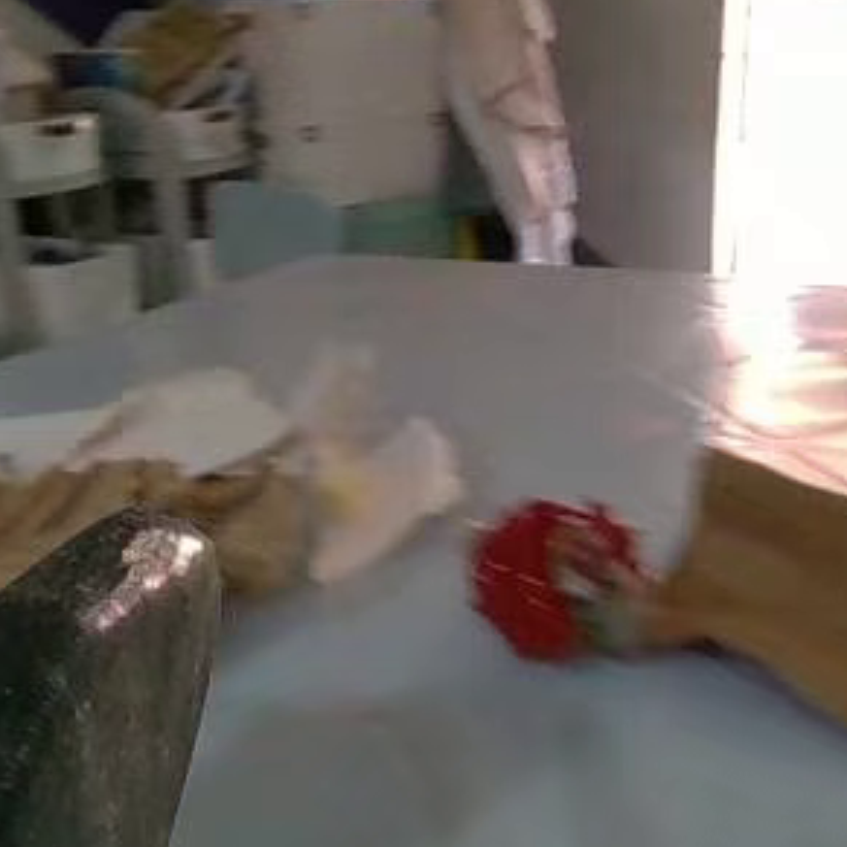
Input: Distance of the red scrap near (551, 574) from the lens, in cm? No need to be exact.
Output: about 33 cm
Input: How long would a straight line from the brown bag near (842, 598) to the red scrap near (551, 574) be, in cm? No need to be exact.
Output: about 9 cm
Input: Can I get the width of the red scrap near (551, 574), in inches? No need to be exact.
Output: about 2 in
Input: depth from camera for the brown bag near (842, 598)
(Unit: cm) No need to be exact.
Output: about 35 cm
